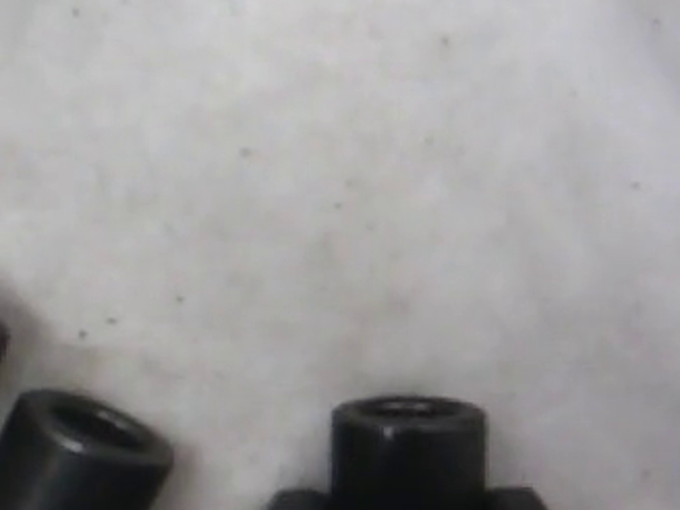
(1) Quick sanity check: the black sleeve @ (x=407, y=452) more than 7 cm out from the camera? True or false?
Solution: true
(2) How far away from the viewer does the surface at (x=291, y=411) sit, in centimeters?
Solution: 12.4 cm
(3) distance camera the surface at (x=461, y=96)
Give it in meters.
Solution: 0.124 m
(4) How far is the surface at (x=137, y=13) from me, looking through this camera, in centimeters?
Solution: 12.0 cm
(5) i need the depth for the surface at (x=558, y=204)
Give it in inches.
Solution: 4.9 in
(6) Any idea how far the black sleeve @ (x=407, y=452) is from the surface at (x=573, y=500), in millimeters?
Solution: 32 mm
